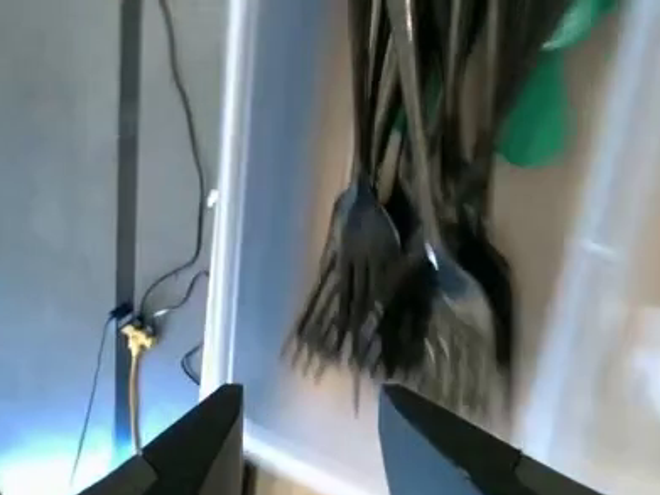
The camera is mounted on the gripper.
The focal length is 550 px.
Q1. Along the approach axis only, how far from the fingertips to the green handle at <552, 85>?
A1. 85mm ahead.

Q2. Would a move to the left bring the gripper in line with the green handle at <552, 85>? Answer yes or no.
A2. no

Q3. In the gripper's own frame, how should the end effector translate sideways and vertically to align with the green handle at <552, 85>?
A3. Move 77mm right and 63mm up.

